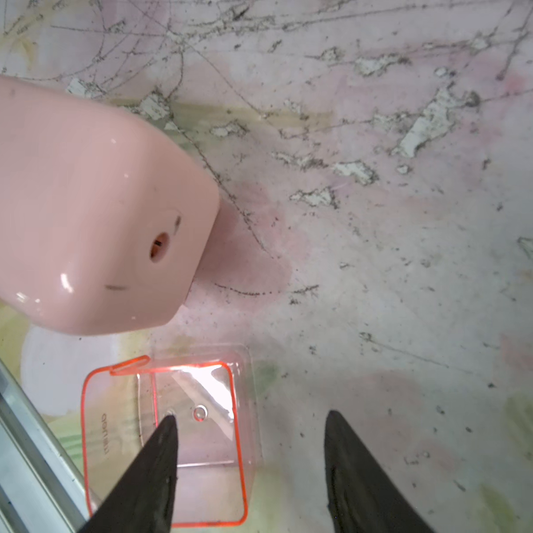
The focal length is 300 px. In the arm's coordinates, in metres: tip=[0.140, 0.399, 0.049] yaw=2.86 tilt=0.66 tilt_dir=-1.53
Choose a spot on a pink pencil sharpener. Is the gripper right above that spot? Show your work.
Pink pencil sharpener: at (65, 203)
Where the gripper would land: (268, 400)
Error right in the image ≈ -0.032 m
Error up in the image ≈ 0.056 m
Image right, in the arm's axes = (cos(yaw), sin(yaw)) = (cos(2.86), sin(2.86)) = (-0.961, 0.278)
Image up, in the arm's axes = (-sin(yaw), cos(yaw)) = (-0.278, -0.961)
Move = error right · image right + error up · image up = -0.032 · (-0.961, 0.278) + 0.056 · (-0.278, -0.961) = (0.015, -0.063) m
New position = tip + move = (0.140, 0.399) + (0.015, -0.063) = (0.155, 0.336) m
Length of the move = √(0.015² + (-0.063)²) = 0.065 m
Lined up (within 0.02 m)? 0.065 ≥ 0.02, so no
